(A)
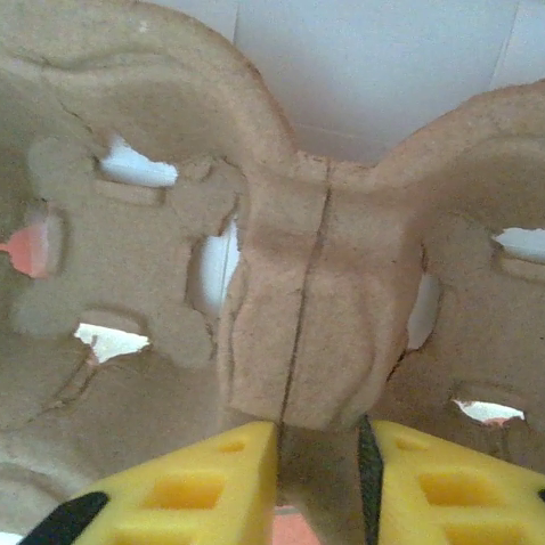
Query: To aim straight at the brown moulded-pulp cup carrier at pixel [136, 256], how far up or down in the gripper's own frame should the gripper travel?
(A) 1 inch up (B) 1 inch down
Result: (A) 1 inch up
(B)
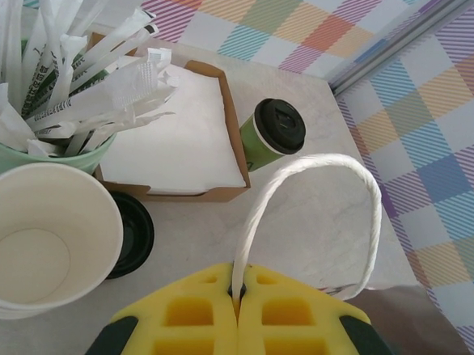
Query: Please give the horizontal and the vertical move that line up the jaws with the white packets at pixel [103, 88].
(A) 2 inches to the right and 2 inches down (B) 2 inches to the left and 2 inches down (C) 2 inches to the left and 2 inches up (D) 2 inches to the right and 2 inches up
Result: (C) 2 inches to the left and 2 inches up
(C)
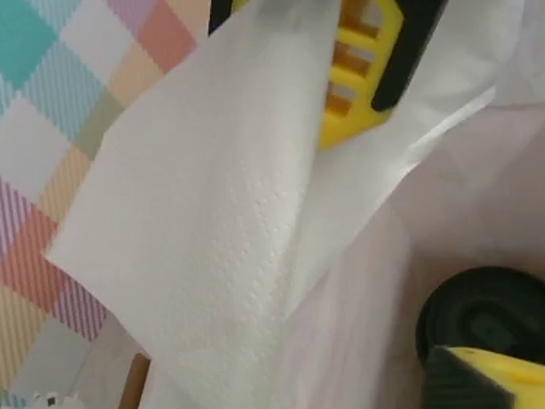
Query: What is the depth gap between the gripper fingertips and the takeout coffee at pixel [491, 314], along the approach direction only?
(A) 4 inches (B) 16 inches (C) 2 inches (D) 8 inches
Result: (D) 8 inches
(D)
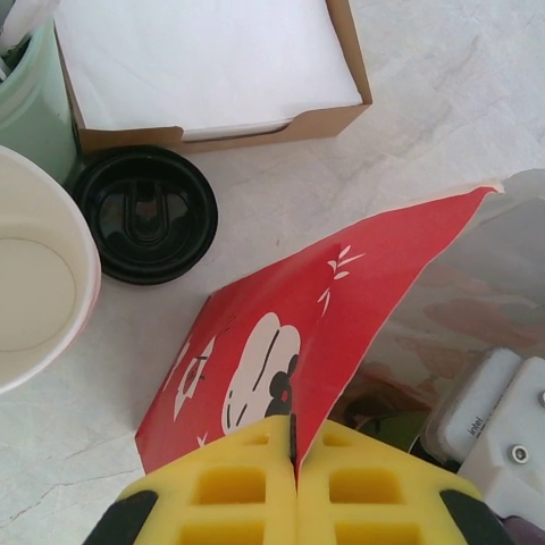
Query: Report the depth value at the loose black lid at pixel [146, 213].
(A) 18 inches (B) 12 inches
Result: (B) 12 inches
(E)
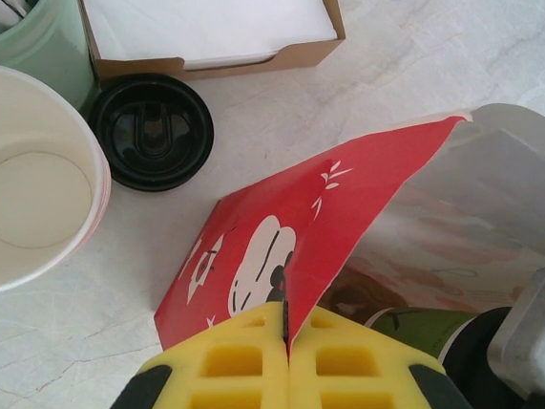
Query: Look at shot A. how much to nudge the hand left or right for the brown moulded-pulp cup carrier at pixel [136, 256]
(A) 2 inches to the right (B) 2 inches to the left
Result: (B) 2 inches to the left
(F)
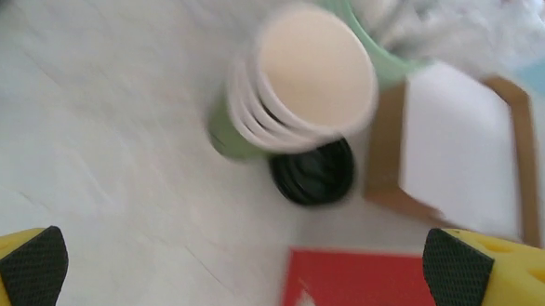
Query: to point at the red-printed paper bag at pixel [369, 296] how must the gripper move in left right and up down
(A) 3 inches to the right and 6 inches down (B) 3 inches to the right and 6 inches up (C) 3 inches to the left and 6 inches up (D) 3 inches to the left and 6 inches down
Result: (A) 3 inches to the right and 6 inches down
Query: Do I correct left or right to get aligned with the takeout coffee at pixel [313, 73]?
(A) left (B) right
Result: (B) right
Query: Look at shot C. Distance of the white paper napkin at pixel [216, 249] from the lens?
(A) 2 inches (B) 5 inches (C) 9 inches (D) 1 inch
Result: (B) 5 inches
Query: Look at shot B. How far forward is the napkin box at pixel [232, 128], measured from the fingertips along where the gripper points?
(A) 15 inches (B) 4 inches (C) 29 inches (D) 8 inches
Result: (A) 15 inches
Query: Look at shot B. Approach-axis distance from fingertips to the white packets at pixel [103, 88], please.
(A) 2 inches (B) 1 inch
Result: (A) 2 inches
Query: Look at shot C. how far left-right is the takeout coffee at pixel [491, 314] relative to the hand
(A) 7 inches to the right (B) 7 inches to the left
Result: (A) 7 inches to the right
